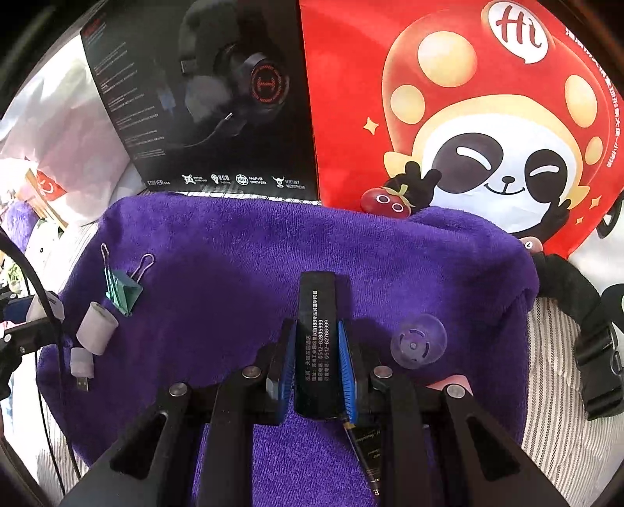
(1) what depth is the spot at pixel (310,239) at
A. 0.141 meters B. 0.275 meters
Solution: A. 0.141 meters
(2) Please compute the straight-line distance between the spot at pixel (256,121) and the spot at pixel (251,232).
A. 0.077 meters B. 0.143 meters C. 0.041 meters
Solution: A. 0.077 meters
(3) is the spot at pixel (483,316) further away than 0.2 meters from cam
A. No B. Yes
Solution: A. No
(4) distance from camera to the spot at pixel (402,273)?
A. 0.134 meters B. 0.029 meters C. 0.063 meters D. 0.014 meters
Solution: A. 0.134 meters
